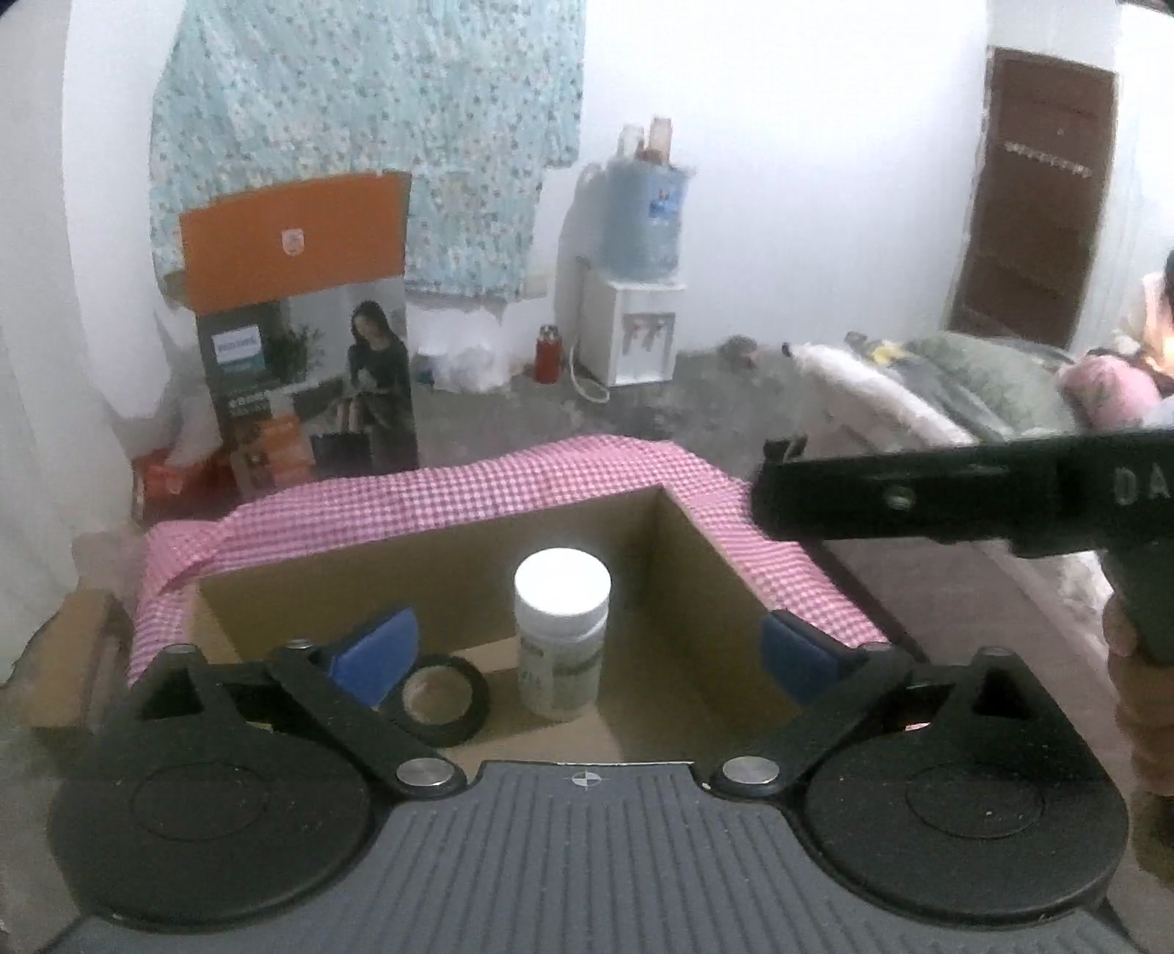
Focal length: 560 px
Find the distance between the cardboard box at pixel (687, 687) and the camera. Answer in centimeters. The camera is 34.5cm from the cardboard box at pixel (687, 687).
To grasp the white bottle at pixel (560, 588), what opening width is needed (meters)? About 0.045m across.
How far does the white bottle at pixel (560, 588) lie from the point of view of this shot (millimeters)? The camera is 277mm from the white bottle at pixel (560, 588).
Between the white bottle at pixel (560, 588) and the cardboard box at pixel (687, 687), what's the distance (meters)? About 0.133m.
